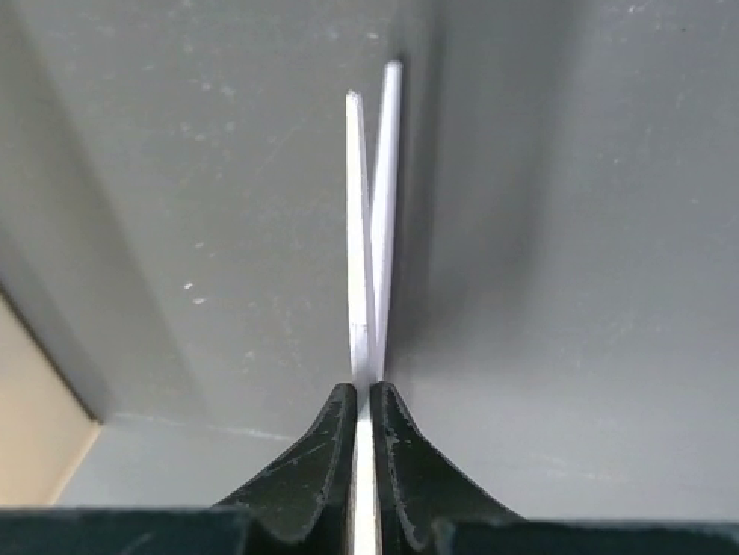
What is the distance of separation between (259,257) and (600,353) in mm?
83

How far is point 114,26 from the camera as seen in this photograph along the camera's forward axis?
0.113 metres

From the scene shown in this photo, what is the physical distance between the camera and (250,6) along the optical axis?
0.105m

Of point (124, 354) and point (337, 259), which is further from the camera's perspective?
point (124, 354)

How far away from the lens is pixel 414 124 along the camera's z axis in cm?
11.2

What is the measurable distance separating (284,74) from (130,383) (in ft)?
0.391

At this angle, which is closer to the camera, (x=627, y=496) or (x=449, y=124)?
(x=449, y=124)

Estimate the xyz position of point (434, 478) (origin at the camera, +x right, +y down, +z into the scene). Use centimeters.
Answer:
(1.0, 3.0, 8.6)

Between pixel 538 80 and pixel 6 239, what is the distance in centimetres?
13.7

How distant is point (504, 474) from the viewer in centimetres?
17.5

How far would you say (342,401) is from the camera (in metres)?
0.127

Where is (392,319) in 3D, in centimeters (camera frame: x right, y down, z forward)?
(0.6, 1.0, 14.4)

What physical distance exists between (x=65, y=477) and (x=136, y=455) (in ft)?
0.096

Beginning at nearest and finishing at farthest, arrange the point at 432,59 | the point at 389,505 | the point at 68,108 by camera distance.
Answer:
the point at 389,505
the point at 432,59
the point at 68,108

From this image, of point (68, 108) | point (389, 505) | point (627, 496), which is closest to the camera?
point (389, 505)

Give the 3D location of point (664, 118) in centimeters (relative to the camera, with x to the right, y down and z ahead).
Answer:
(5.0, -2.7, 10.1)

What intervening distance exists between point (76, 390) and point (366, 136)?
0.141 m

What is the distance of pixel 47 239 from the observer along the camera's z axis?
15.3 centimetres

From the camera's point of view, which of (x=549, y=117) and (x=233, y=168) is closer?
(x=549, y=117)

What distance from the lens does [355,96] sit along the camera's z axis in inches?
4.31

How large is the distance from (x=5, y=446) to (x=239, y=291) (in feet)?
0.284

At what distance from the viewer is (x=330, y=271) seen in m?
0.139

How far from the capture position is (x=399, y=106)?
0.110m
